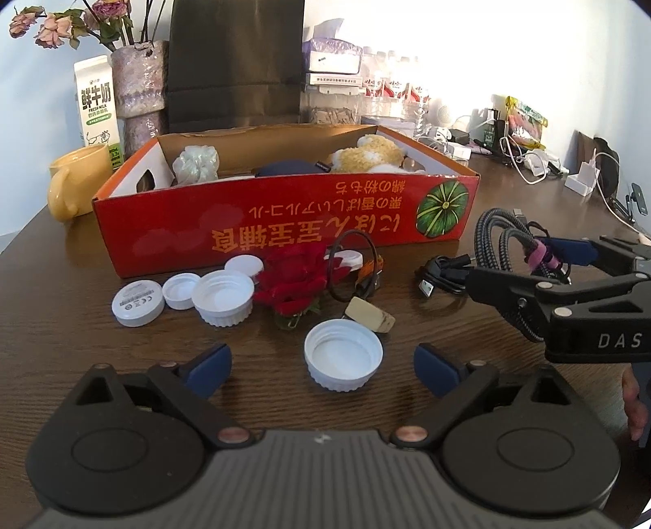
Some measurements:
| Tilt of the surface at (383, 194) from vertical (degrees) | 3 deg |
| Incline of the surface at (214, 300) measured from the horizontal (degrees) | 1 deg |
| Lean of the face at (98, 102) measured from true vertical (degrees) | 1 deg |
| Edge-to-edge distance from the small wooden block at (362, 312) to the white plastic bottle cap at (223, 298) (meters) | 0.057 m |
